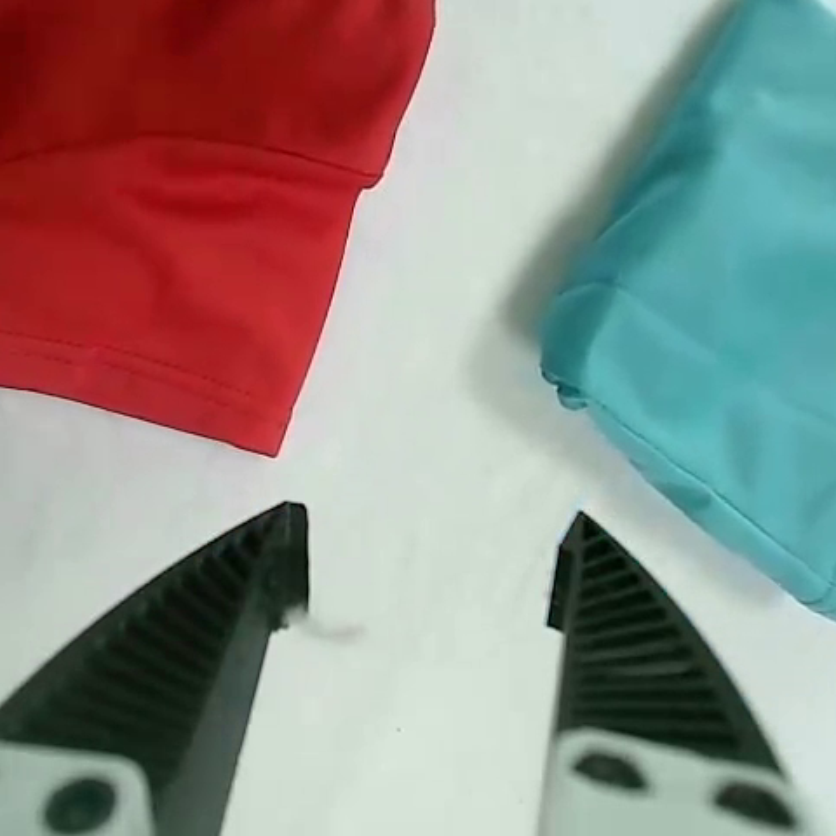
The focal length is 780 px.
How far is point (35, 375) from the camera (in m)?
0.228
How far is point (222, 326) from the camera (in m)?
0.230
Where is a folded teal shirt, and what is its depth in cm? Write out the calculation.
Pixel: (753, 314)
Edge pixels: (715, 35), (715, 537)
Span in pixels = 537 − 35 = 502 px
Physical span ≈ 14.8 cm
Distance from the camera = focal length × physical span ÷ span in pixels = 780 × 14.8 ÷ 502 = 23.0 cm
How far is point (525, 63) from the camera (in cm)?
23.1
